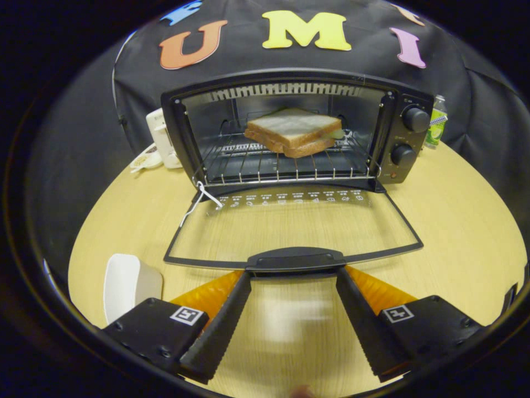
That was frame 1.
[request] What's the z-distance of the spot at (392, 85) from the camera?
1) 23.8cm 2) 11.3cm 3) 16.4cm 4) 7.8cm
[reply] 2
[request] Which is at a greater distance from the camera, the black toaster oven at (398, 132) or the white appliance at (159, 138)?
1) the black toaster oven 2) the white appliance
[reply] 2
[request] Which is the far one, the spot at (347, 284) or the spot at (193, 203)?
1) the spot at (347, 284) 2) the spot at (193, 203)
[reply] 2
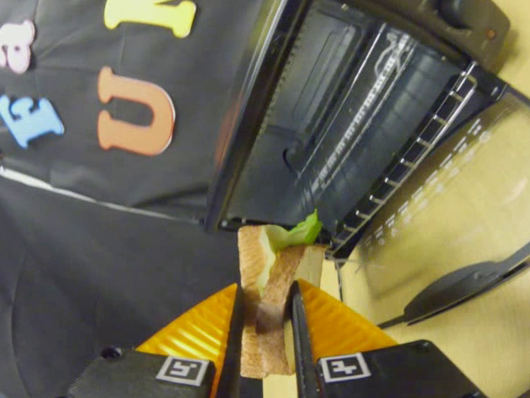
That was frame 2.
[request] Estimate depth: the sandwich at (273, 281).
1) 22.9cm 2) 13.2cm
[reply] 2
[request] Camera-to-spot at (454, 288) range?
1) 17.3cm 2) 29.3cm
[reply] 1
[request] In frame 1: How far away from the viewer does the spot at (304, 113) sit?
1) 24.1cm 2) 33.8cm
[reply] 1
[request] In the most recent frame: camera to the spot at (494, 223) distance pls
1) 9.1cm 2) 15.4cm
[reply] 2
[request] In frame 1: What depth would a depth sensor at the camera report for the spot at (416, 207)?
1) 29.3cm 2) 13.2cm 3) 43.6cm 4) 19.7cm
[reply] 4
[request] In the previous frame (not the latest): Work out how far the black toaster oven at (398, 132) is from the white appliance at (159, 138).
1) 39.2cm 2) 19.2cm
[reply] 1
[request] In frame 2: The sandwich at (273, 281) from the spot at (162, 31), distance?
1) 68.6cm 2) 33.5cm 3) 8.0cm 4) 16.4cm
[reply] 1
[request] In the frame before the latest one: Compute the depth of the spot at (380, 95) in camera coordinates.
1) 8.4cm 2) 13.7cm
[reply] 2
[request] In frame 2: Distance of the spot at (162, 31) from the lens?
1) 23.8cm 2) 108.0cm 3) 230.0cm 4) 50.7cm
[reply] 4
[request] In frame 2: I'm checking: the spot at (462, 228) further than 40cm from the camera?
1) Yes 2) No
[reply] 2
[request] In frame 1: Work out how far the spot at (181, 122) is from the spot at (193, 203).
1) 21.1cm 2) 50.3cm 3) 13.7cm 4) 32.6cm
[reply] 3
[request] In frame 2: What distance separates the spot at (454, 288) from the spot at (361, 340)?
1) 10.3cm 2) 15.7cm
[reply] 2
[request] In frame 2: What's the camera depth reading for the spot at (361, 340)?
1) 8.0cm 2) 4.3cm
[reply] 1
